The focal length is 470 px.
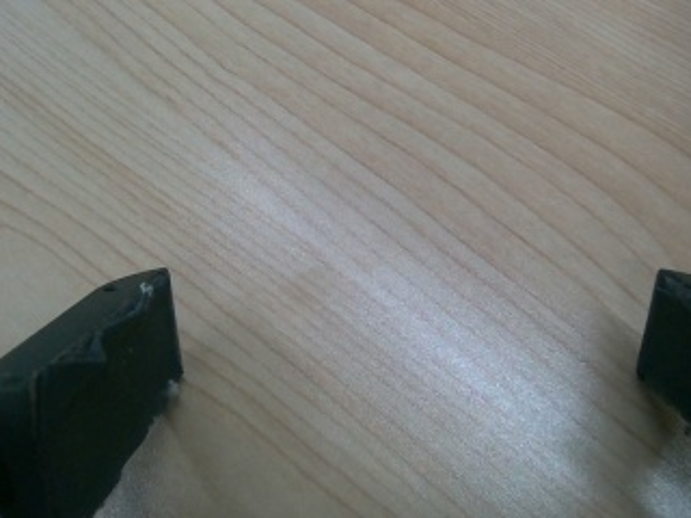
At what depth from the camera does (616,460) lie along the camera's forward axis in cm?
9.0

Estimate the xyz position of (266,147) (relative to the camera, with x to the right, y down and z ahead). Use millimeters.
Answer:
(-21, -30, 126)

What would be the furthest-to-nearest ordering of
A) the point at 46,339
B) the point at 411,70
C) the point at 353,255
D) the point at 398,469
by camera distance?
the point at 411,70 > the point at 353,255 > the point at 398,469 > the point at 46,339

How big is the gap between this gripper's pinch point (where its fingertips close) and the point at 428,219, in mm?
20

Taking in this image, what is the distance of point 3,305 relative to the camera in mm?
110

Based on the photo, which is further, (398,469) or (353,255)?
(353,255)

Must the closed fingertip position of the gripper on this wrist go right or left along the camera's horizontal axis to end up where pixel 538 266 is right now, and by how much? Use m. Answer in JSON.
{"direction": "right", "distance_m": 0.031}

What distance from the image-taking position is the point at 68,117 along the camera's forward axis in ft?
0.44

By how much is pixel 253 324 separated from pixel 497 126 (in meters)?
0.08

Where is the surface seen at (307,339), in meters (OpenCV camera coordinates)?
(-0.008, 0.018, 0.103)

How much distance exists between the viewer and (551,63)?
13.6cm

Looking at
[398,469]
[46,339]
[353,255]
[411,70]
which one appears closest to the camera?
[46,339]

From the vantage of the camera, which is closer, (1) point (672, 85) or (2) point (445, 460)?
(2) point (445, 460)

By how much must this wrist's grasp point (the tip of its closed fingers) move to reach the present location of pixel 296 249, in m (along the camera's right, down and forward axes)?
(-0.025, -0.011, 0.001)

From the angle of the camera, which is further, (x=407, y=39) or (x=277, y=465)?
(x=407, y=39)

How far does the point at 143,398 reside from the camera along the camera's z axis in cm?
7.5

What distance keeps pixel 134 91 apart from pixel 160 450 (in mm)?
99

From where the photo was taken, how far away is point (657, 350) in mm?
79

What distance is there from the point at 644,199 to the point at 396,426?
0.08 meters

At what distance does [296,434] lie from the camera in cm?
9.5

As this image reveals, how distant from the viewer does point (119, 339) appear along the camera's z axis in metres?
0.07

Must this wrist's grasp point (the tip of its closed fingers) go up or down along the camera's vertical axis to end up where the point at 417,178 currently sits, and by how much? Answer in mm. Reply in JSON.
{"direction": "up", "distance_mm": 29}

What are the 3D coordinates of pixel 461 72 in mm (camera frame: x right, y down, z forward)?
(34, -55, 135)

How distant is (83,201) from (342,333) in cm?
7.5

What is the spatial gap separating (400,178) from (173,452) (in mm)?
81

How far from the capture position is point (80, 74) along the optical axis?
0.462 feet

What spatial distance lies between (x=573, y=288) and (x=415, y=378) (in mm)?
42
